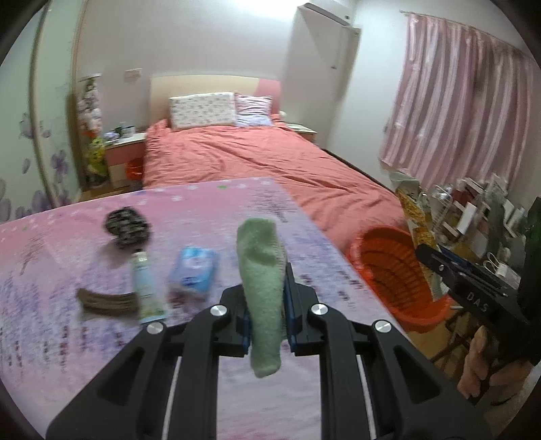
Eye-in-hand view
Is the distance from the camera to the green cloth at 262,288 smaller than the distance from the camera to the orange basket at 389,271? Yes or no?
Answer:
yes
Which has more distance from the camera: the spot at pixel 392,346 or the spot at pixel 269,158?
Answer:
the spot at pixel 269,158
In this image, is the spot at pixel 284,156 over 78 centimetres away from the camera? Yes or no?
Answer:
yes
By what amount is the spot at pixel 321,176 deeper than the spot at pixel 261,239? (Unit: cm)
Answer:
about 114.1 centimetres
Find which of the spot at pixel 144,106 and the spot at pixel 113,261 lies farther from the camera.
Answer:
the spot at pixel 144,106
